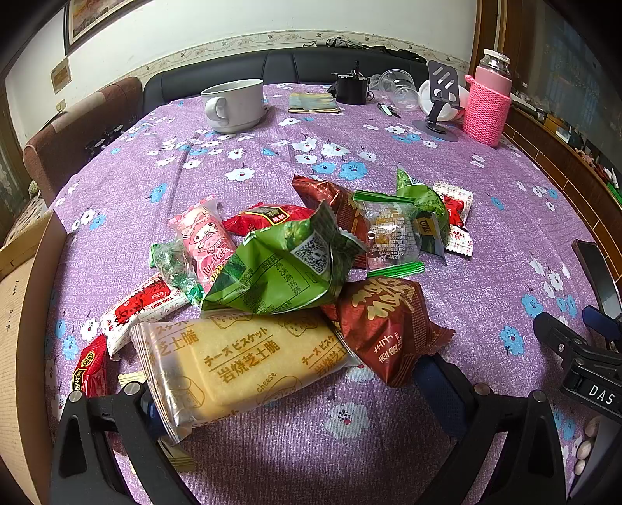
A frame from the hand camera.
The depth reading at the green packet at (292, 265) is 8.3 centimeters.
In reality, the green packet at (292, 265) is 3.1 centimeters wide.
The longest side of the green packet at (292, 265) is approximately 6.5 centimeters.
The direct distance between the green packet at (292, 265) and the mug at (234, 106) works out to 26.1 centimeters.
